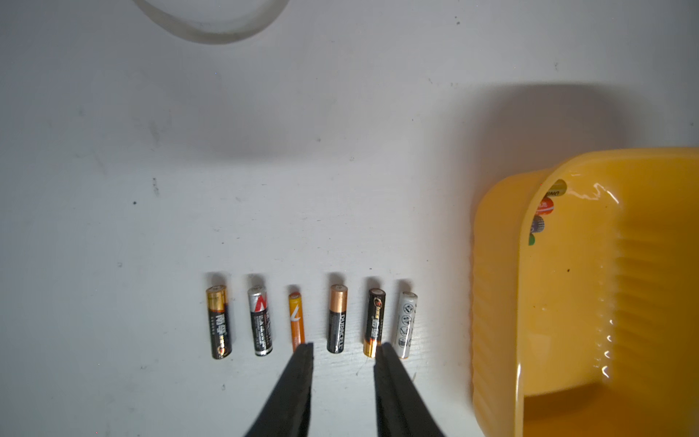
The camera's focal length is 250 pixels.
How far to the side of the end effector does the orange battery located at (x=295, y=298) lie? Give it in millimeters.

left: 40 mm

How far ahead of the fingertips, along the approach axis, is the slim dark battery located at (x=217, y=298)? Give it in millimeters.

about 73 mm

whats the distance to the grey battery located at (x=409, y=298) from the gripper fingers
Give it in millimeters.

about 115 mm

